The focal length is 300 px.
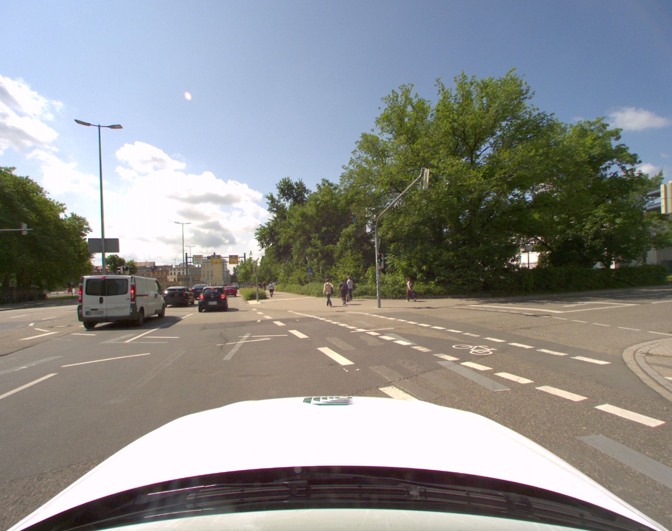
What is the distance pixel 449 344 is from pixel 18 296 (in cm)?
5965

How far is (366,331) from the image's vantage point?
29.1ft

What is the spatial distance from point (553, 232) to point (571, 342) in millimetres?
21170

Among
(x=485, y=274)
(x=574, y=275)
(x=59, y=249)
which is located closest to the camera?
(x=485, y=274)

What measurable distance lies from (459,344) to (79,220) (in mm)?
57609

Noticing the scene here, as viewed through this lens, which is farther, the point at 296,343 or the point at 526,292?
the point at 526,292

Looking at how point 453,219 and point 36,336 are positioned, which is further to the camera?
point 453,219

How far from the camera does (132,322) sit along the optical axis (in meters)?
10.8

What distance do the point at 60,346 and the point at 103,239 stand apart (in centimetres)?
1532

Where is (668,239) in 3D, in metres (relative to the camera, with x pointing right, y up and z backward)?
(33.48, 2.47, -32.29)

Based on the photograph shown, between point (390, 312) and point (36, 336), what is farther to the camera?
point (390, 312)

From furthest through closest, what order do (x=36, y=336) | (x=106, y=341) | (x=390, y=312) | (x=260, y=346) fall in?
(x=390, y=312) → (x=36, y=336) → (x=106, y=341) → (x=260, y=346)

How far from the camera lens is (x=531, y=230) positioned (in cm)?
2706

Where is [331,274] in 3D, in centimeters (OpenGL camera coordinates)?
(-43, -90, -2834)

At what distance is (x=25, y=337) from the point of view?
29.9 feet

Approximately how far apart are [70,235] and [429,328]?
57.0 meters

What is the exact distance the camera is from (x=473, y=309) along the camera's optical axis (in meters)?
14.7

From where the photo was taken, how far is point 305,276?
124 ft

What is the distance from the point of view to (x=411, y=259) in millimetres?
24824

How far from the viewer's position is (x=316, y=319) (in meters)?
12.2

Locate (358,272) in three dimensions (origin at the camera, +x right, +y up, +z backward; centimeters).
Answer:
(185, -62, -2620)

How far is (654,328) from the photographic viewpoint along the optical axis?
8.93 m

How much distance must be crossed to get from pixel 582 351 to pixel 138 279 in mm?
13783
